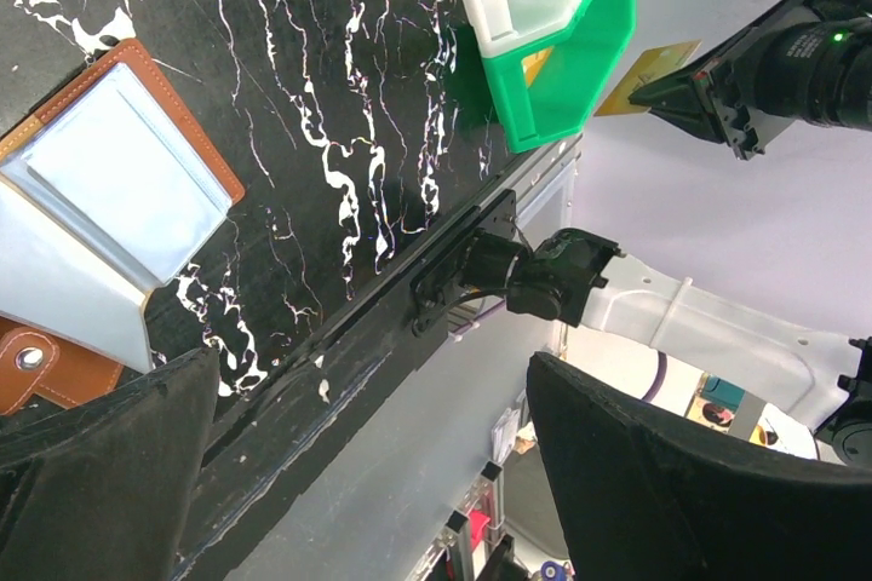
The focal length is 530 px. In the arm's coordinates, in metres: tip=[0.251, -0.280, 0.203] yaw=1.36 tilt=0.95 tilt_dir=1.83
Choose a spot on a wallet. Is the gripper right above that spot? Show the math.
Wallet: at (79, 217)
Spot straight below the gripper: (89, 222)
Error right in the image ≈ -0.003 m
Error up in the image ≈ 0.003 m
Image right, in the arm's axes = (cos(yaw), sin(yaw)) = (cos(1.36), sin(1.36)) = (0.209, 0.978)
Image up, in the arm's axes = (-sin(yaw), cos(yaw)) = (-0.978, 0.209)
Move = error right × image right + error up × image up = -0.003 × (0.209, 0.978) + 0.003 × (-0.978, 0.209) = (-0.004, -0.002) m
New position = tip + move = (0.251, -0.280) + (-0.004, -0.002) = (0.247, -0.282) m
Distance to move = √((-0.004)² + (-0.002)²) = 0.004 m
Lined up (within 0.02 m)? 0.004 < 0.02, so yes
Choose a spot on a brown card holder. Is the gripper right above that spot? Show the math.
Brown card holder: at (68, 374)
Spot straight below the gripper: (89, 222)
Error right in the image ≈ -0.037 m
Error up in the image ≈ -0.053 m
Image right, in the arm's axes = (cos(yaw), sin(yaw)) = (cos(1.36), sin(1.36)) = (0.209, 0.978)
Image up, in the arm's axes = (-sin(yaw), cos(yaw)) = (-0.978, 0.209)
Move = error right × image right + error up × image up = -0.037 × (0.209, 0.978) + (-0.053) × (-0.978, 0.209) = (0.044, -0.047) m
New position = tip + move = (0.251, -0.280) + (0.044, -0.047) = (0.295, -0.327) m
Distance to move = √(0.044² + (-0.047)²) = 0.064 m
Lined up (within 0.02 m)? 0.064 ≥ 0.02, so no
